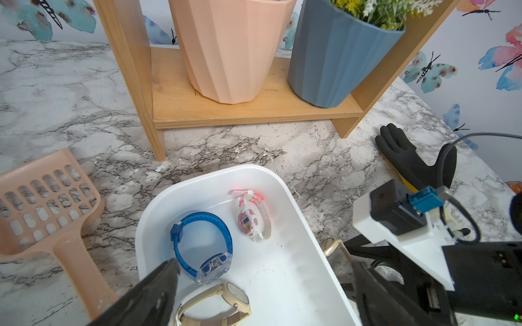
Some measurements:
the blue watch at (203, 242) L-R distance from jaws (centimetres):
7.6 left
the storage box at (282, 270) left or right of hand:
right
Wrist image vertical direction from the gripper's centerline for the storage box:
down
sideways move to the peach slotted scoop (centimetres):
25.4 left
fingertips to the peach slotted scoop along approach axis (centimetres):
11.2
the beige round-faced watch at (333, 245) left-right relation to gripper:
right
fingers to the beige round-faced watch at (333, 245) forward along the tool axis (centimetres):
10.8
